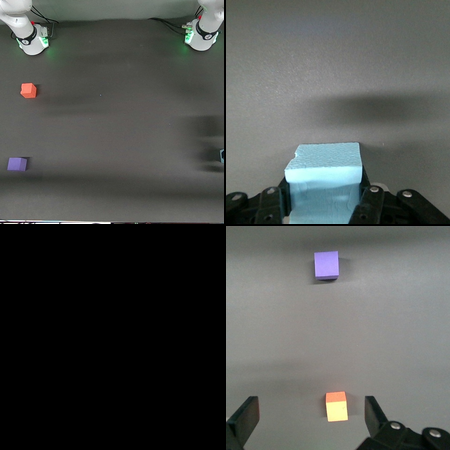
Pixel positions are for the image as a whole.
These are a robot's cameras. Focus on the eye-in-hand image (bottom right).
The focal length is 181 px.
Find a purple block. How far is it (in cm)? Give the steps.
Position in the image: (325, 264)
Endpoints: (314, 266), (338, 265)
Apparent span = sqrt((338 - 314)**2 + (266 - 265)**2) = 24 px
Real span ~ 6.2 cm
Distance = focal length * real span / apparent span = 181 * 6.2 / 24 = 46.8 cm
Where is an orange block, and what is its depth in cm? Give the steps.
Position in the image: (336, 407)
Endpoints: (335, 392), (337, 421)
Apparent span = sqrt((337 - 335)**2 + (421 - 392)**2) = 29 px
Real span ~ 8.4 cm
Distance = focal length * real span / apparent span = 181 * 8.4 / 29 = 52.4 cm
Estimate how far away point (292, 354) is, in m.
0.57
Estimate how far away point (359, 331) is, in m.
0.55
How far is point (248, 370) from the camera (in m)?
0.58
